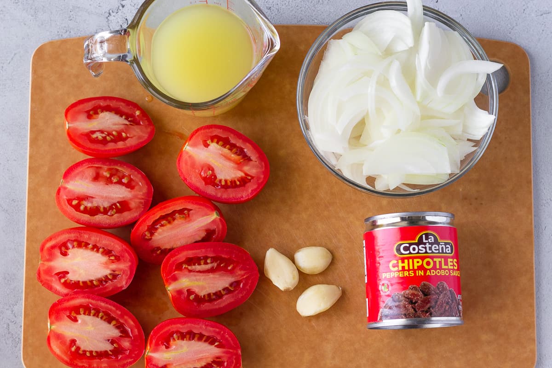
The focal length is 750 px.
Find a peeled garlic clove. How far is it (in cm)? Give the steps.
Pixel: (280, 270)
Edges: (267, 250), (293, 287)
Size in pixels = sqrt((293 - 267)**2 + (287 - 250)**2) = 45 px
Physical size ~ 3.5 cm
Depth = focal length * physical size / size in pixels = 750 * 3.5 / 45 = 58.3 cm
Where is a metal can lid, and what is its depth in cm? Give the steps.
Pixel: (409, 219)
Edges: (364, 221), (453, 216)
Size in pixels = sqrt((453 - 364)**2 + (221 - 216)**2) = 89 px
Physical size ~ 6.3 cm
Depth = focal length * physical size / size in pixels = 750 * 6.3 / 89 = 53.1 cm
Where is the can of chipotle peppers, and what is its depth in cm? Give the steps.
Pixel: (412, 271)
Edges: (409, 213), (416, 328)
Size in pixels = sqrt((416 - 409)**2 + (328 - 213)**2) = 115 px
Physical size ~ 8.0 cm
Depth = focal length * physical size / size in pixels = 750 * 8.0 / 115 = 52.2 cm
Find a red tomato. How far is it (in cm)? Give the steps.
Pixel: (86, 262)
Edges: (41, 261), (137, 263)
Size in pixels = sqrt((137 - 41)**2 + (263 - 261)**2) = 96 px
Physical size ~ 7.2 cm
Depth = focal length * physical size / size in pixels = 750 * 7.2 / 96 = 56.2 cm
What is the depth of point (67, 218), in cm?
58.3
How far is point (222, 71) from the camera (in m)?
0.53
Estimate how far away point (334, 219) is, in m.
0.59
